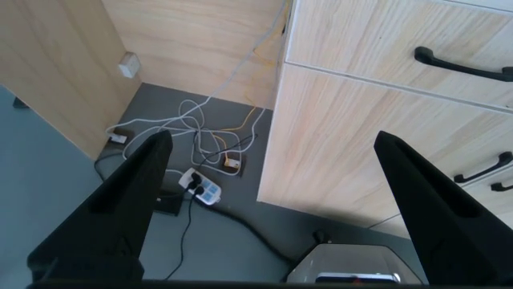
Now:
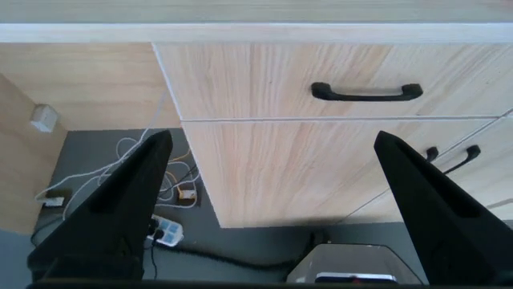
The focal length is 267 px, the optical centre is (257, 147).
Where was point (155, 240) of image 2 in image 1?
[195, 195]
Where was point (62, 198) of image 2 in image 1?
[125, 137]
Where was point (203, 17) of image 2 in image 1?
out of view
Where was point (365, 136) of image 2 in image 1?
[441, 120]
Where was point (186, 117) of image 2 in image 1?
[291, 59]
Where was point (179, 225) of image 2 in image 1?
[219, 188]
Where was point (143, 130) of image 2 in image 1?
[207, 97]
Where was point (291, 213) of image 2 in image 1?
[330, 199]
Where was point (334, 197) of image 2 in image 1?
[381, 190]
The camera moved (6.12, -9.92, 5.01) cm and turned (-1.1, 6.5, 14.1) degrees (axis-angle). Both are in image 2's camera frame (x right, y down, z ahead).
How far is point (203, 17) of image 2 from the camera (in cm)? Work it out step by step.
Same point in image 1: out of view, so can't triangulate
Estimated depth ≈ 21.3 cm
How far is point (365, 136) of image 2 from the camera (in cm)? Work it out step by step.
Same point in image 1: (441, 120)
Lens distortion: small
Without the rotation = (441, 120) rotated by (1.1, -6.5, -14.1) degrees = (389, 79)
Shift in y = 79 - 136 = -57 px
Pixels from centre = 79 - 147 = -68 px
Depth = (focal length * move down - pixels from centre * move ahead) / shift = (267 * (-9.92) - (-68) * 5.01) / (-57) = (-2648.64 - (-340.68)) / (-57) = -2307.96 / (-57) = 40.5 cm
